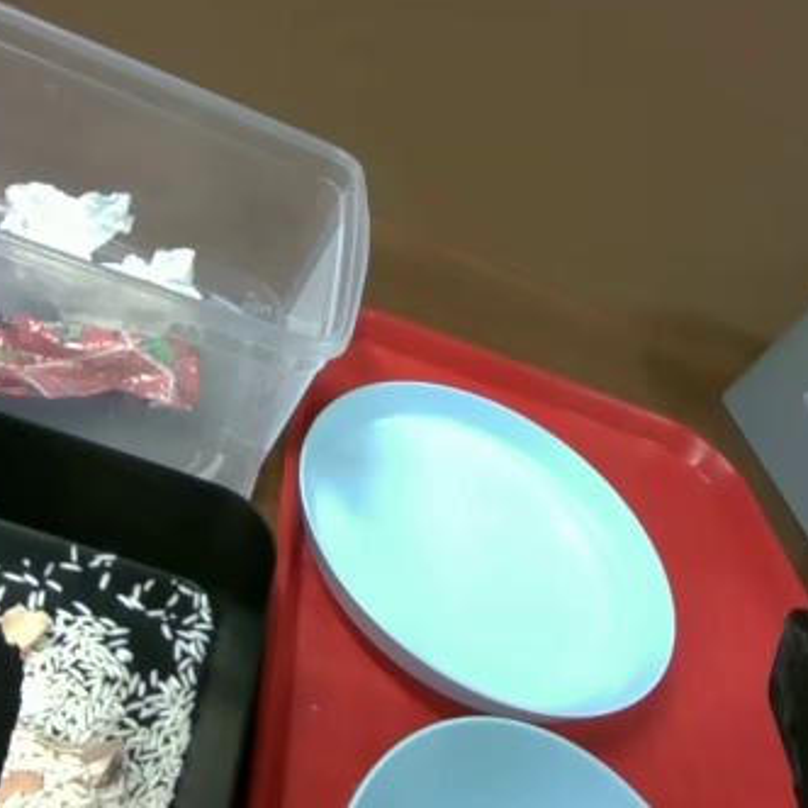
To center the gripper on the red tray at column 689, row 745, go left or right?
right
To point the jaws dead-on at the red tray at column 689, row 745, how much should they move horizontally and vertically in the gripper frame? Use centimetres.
right 12.4 cm and down 21.2 cm
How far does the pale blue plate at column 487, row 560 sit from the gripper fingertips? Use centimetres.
27.5 cm
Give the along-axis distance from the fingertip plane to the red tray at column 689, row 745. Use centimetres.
15.5 cm
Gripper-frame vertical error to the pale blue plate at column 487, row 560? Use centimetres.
down 16.4 cm
